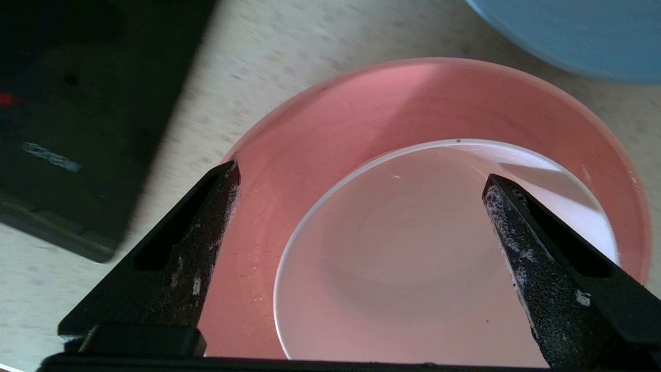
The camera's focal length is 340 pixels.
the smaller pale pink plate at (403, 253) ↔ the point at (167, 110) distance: 14.1 cm.
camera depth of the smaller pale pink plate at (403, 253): 18.5 cm.
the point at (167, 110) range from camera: 15.9 cm.
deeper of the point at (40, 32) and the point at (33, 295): The point at (33, 295).
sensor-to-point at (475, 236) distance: 18.0 cm.
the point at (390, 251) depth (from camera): 18.4 cm.
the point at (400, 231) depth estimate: 18.1 cm.
